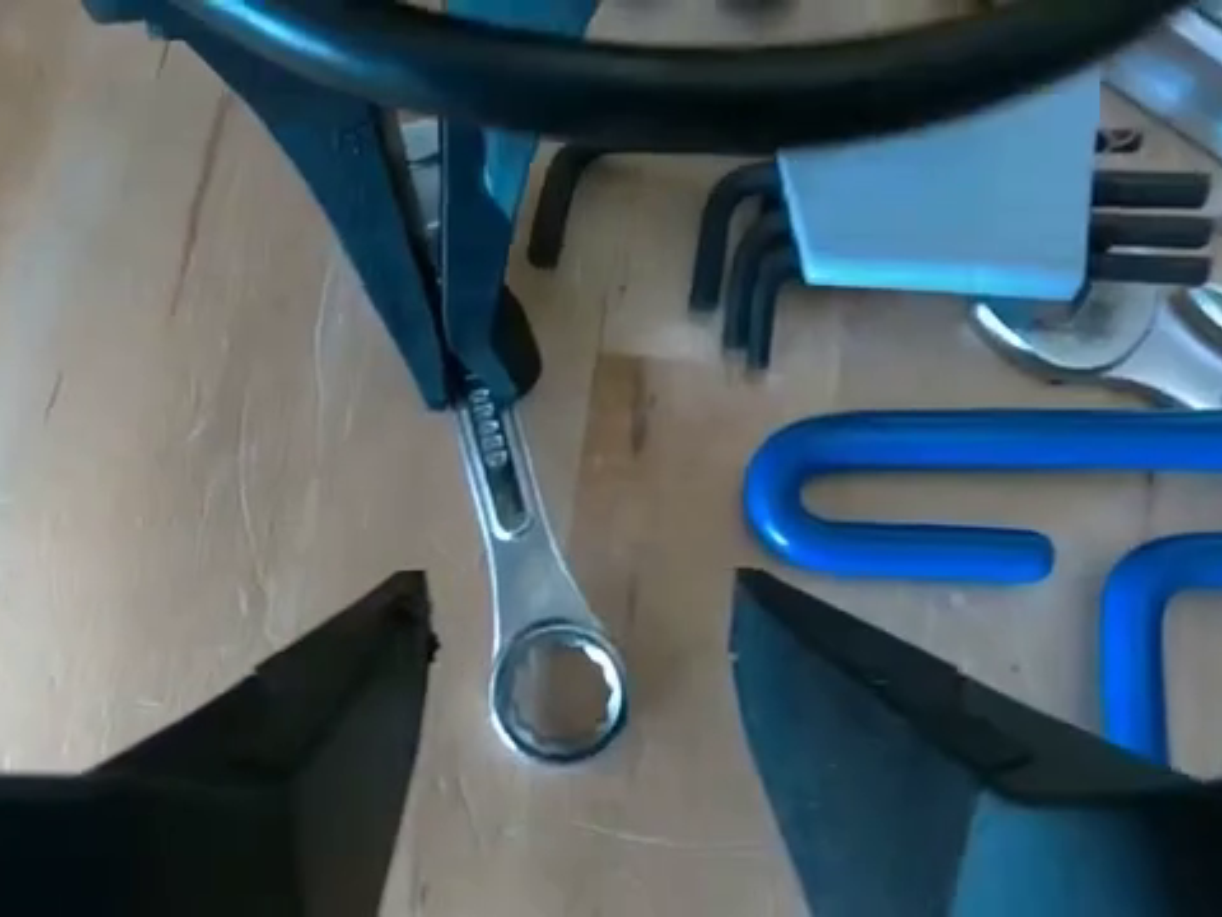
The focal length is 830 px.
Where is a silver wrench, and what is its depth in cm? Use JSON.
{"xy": [1123, 345], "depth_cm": 13.6}
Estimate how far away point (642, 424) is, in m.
0.147
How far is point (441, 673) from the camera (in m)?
0.140
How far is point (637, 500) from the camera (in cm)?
14.4
